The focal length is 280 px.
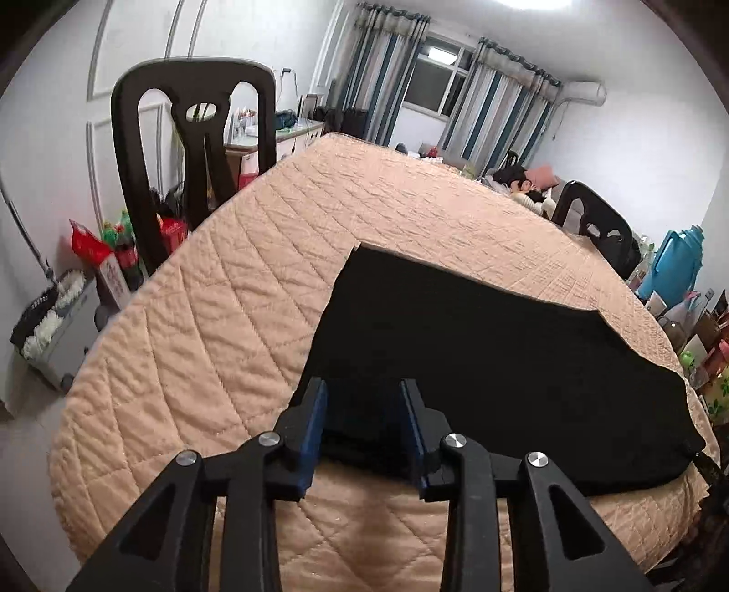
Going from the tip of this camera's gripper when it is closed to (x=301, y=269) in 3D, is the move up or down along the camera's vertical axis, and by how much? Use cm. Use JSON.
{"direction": "up", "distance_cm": 6.5}

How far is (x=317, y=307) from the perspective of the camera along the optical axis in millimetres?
169

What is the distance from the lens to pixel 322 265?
7.87 inches

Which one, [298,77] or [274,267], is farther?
[298,77]

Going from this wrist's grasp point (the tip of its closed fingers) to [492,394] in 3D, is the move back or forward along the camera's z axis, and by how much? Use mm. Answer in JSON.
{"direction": "forward", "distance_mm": 20}

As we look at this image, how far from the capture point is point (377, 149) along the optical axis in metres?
0.565

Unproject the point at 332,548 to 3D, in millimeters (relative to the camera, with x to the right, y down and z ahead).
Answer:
(-10, 91, 79)

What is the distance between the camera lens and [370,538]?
0.280 feet

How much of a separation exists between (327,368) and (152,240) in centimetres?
40.7

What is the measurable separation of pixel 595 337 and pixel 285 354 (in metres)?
0.307

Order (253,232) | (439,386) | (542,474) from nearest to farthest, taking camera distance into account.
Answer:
(542,474)
(439,386)
(253,232)

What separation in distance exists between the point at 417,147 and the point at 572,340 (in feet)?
14.137

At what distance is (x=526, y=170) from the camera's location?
2.803m

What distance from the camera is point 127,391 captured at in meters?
0.095

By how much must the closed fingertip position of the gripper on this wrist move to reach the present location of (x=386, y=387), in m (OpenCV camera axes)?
(0.014, 0.003, 0.009)

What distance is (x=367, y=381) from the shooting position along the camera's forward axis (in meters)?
0.140

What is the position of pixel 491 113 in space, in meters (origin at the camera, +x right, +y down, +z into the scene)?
(1.975, -2.998, 3.047)

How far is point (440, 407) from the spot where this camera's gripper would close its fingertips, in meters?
0.046

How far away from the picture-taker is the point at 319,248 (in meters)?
0.214

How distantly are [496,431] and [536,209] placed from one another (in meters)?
2.858

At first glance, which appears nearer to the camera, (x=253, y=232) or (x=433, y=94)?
(x=253, y=232)

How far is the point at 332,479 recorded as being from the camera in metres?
0.102

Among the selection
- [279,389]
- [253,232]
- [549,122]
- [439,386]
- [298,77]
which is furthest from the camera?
[549,122]

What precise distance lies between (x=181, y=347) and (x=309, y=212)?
17.9 cm

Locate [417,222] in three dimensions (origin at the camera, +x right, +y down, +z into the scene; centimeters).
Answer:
(6.6, -10.5, 30.6)

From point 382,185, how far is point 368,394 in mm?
324

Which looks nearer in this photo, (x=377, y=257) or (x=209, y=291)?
(x=209, y=291)
